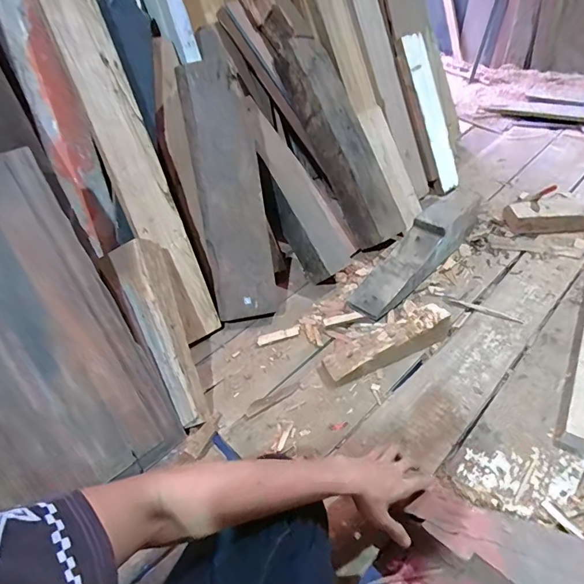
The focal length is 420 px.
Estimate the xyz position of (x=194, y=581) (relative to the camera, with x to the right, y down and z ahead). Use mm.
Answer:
(-111, 331, 474)

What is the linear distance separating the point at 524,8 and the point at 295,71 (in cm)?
179.6

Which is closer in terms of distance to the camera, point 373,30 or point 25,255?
point 25,255

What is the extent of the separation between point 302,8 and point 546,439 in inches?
48.64

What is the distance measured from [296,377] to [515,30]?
2.385m

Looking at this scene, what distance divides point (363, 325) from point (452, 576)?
21.03 inches

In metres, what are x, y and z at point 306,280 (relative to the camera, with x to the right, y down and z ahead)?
(0.040, -0.032, 1.188)

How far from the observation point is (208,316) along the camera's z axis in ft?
3.385

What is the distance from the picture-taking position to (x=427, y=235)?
1138 millimetres

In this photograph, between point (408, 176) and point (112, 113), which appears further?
point (408, 176)

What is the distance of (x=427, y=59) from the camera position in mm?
1419

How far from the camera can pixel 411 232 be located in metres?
1.168

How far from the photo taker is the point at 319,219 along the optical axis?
115.1cm

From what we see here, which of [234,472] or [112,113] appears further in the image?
[112,113]

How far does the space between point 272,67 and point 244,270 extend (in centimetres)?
63.4

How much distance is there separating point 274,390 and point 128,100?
2.270ft

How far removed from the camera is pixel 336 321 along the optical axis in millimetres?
1034

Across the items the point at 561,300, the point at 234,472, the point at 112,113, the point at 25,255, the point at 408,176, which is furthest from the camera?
the point at 408,176

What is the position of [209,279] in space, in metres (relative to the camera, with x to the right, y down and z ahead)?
(-0.204, -0.032, 1.023)

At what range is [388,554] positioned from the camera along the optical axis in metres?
0.651

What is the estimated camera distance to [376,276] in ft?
3.579

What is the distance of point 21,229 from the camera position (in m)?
0.740

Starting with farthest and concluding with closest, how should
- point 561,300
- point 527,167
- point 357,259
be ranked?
point 527,167 → point 357,259 → point 561,300
